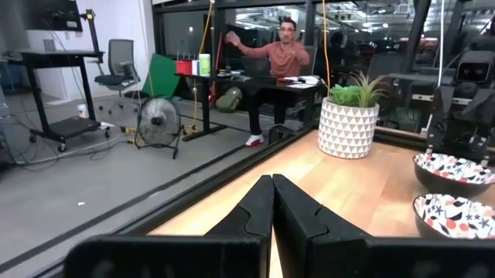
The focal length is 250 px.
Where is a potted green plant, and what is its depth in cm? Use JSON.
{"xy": [349, 105], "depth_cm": 58.9}
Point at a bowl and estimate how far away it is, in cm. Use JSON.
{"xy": [452, 217], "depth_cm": 35.0}
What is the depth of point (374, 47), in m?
3.05
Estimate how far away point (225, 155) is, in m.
2.56
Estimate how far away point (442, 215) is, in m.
0.35
